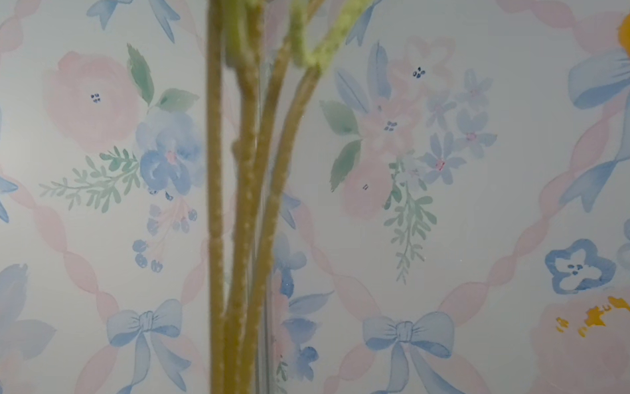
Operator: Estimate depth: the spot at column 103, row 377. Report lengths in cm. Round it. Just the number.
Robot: 59
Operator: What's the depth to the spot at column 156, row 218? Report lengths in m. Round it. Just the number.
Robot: 0.71
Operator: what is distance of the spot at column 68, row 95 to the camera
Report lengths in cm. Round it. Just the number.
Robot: 61
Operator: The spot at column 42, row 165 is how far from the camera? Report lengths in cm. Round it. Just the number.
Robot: 57
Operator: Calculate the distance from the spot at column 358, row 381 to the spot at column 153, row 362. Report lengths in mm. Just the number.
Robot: 342
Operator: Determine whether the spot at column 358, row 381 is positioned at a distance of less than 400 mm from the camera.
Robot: No
